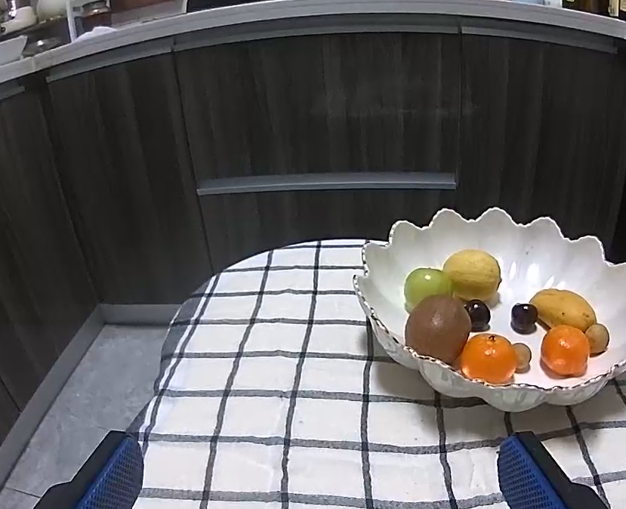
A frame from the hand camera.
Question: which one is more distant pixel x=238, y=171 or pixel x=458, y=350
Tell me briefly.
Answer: Probably pixel x=238, y=171.

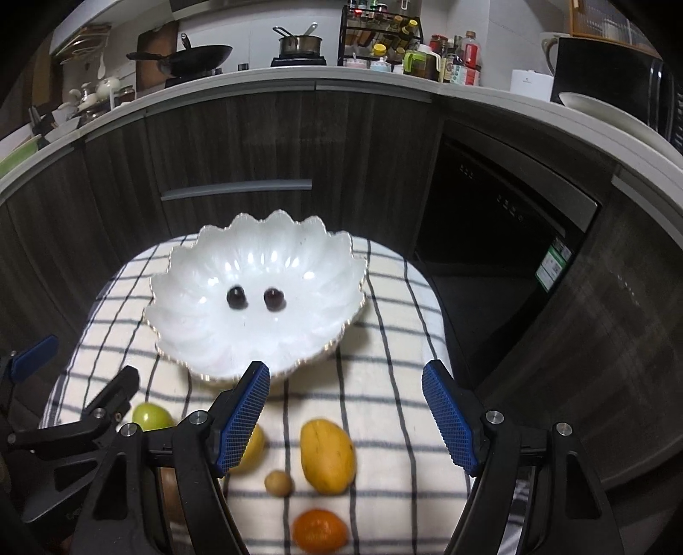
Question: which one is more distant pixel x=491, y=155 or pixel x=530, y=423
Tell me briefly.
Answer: Probably pixel x=491, y=155.

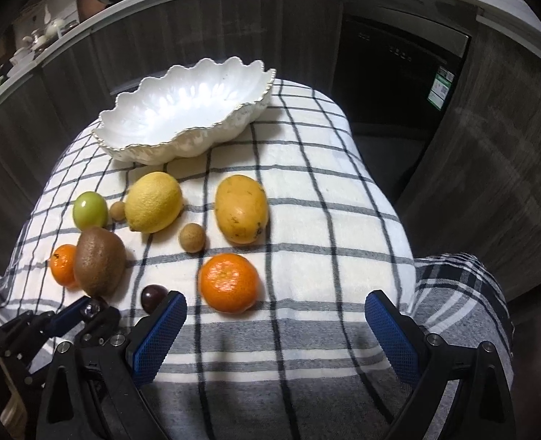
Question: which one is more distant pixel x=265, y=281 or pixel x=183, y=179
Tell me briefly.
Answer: Probably pixel x=183, y=179.

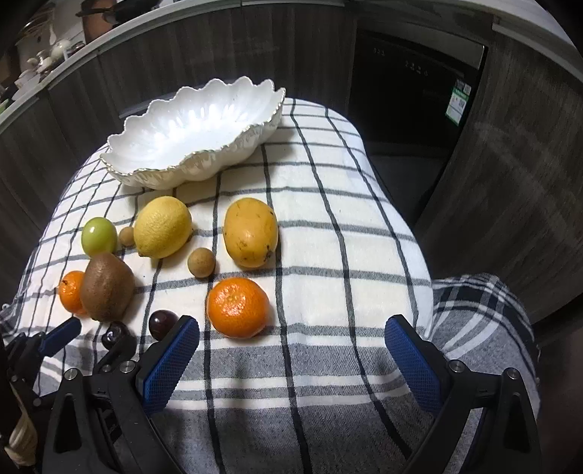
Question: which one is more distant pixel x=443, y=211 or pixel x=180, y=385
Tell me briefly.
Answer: Probably pixel x=443, y=211.

